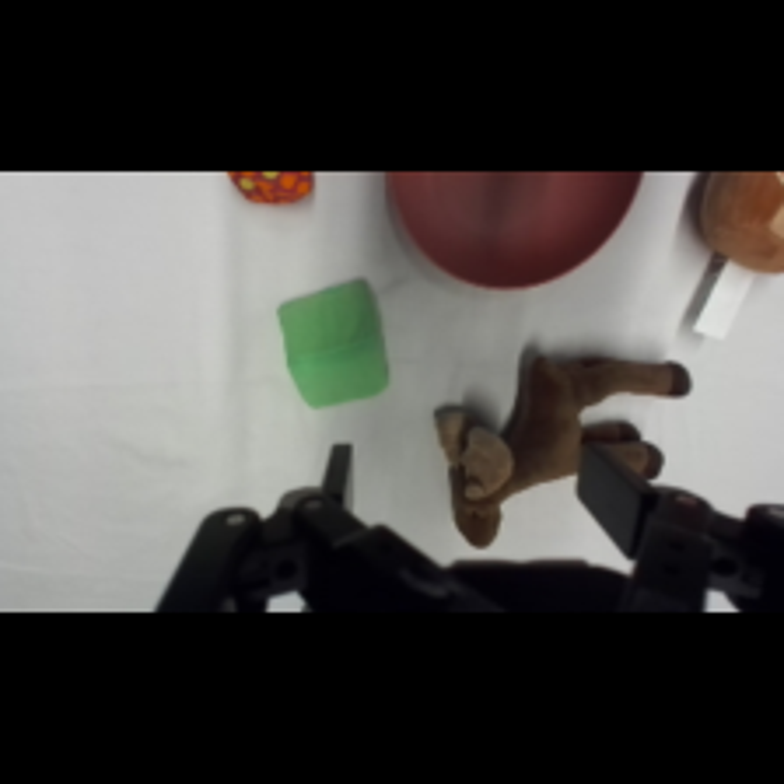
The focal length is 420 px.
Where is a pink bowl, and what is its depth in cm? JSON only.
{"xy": [512, 225], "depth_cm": 35.1}
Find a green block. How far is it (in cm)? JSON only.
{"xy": [334, 344], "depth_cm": 34.2}
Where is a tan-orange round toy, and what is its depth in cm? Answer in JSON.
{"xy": [750, 211], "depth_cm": 29.1}
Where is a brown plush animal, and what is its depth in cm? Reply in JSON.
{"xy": [551, 432], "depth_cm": 35.9}
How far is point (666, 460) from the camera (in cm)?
42.3
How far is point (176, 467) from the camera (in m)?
0.42
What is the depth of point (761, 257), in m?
0.31
